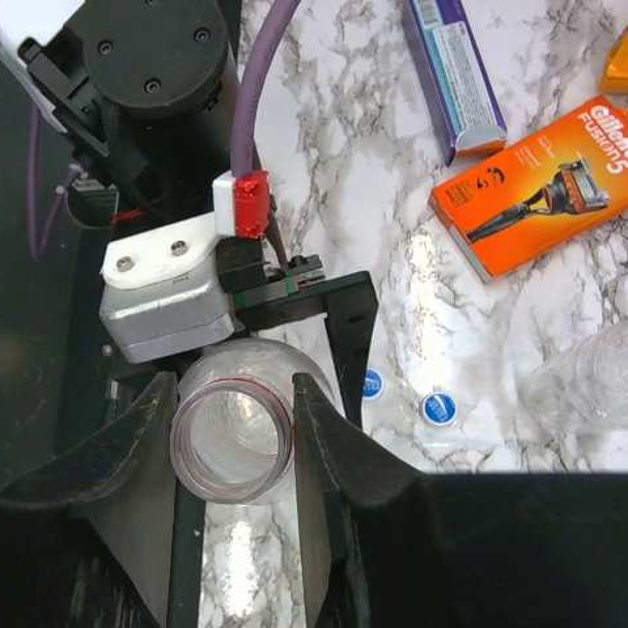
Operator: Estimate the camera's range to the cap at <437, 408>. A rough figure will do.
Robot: 17 inches
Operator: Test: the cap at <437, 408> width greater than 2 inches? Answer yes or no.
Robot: no
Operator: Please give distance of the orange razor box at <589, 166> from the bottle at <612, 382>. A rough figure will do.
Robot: 10 inches
